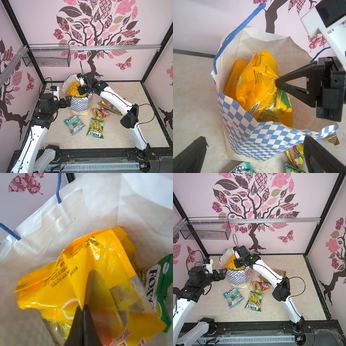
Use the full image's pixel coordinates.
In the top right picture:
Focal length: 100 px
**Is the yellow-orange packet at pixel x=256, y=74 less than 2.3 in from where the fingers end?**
no

